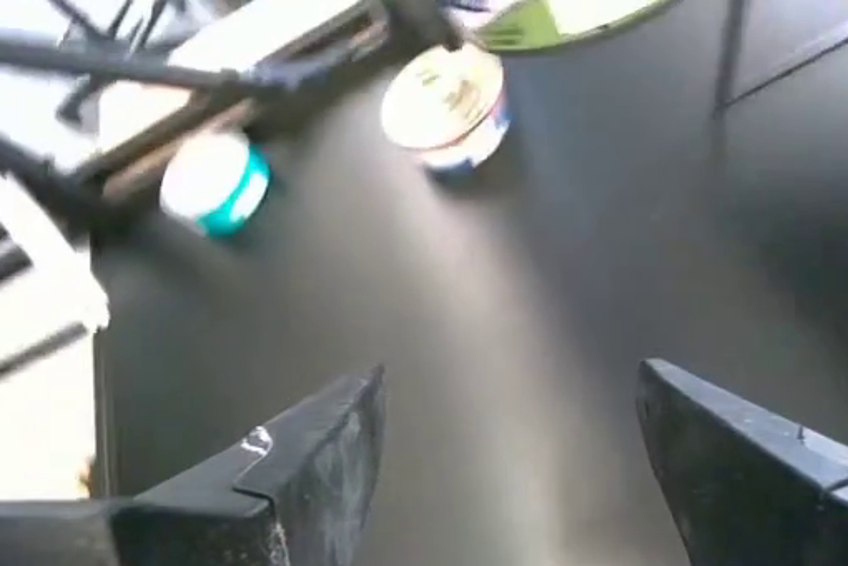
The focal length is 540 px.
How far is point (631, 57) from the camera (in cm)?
40.3
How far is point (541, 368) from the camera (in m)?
0.34
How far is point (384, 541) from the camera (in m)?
0.33
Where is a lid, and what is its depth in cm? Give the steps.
Location: (444, 92)
Opposite edges: (390, 137), (489, 55)
Span in the image = √((489 − 390)² + (137 − 55)²) = 129 px
Physical span ≈ 9.1 cm
Depth = focal length × physical span / span in the image = 540 × 9.1 / 129 = 38.1 cm
